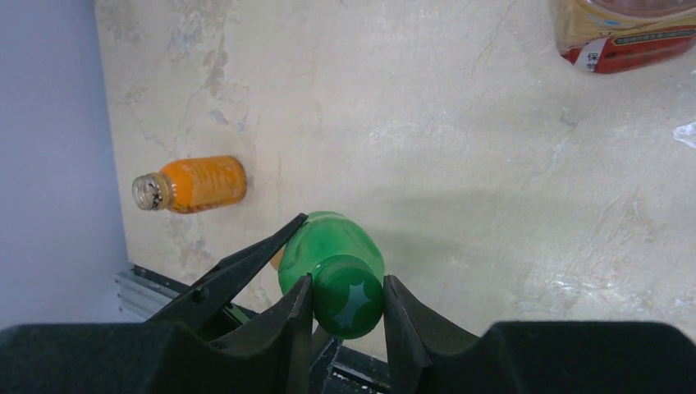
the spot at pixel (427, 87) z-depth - 307 mm
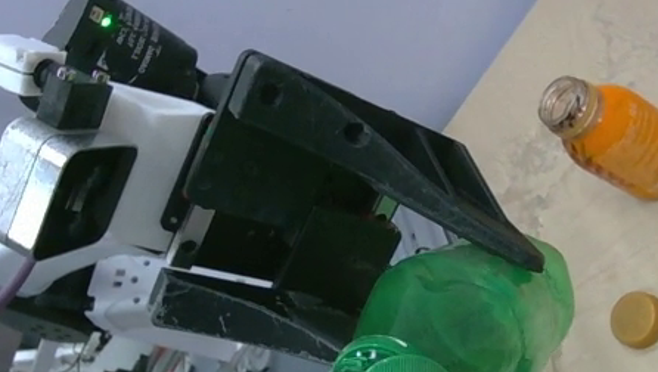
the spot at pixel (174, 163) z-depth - 253 mm
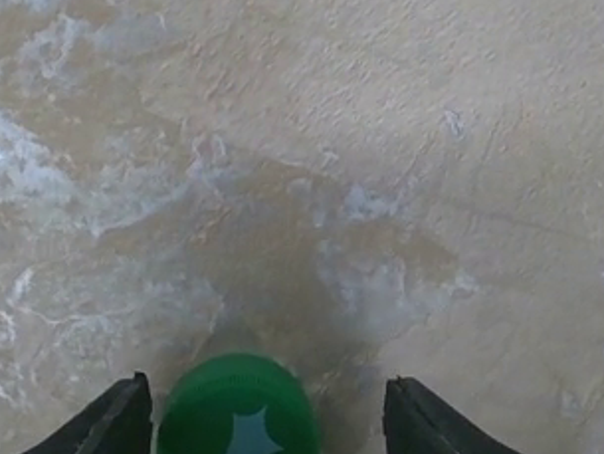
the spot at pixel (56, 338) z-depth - 160 mm
